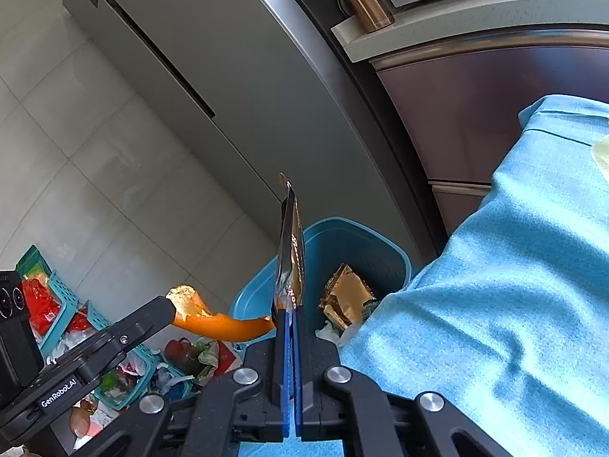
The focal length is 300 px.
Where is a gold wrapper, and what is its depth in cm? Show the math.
Location: (345, 295)
Edge pixels: (327, 318), (363, 281)
Apparent size = sqrt((363 - 327)^2 + (318 - 281)^2) = 52 px
True size ≈ 6.5 cm
Depth = focal length * true size / apparent size = 300 * 6.5 / 52 = 37.5 cm
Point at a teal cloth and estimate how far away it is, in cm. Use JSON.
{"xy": [515, 350], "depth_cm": 10.3}
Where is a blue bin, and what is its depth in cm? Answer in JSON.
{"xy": [334, 242], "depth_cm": 36.0}
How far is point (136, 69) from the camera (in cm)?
82.6
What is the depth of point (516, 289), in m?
0.113
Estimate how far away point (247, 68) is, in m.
0.545
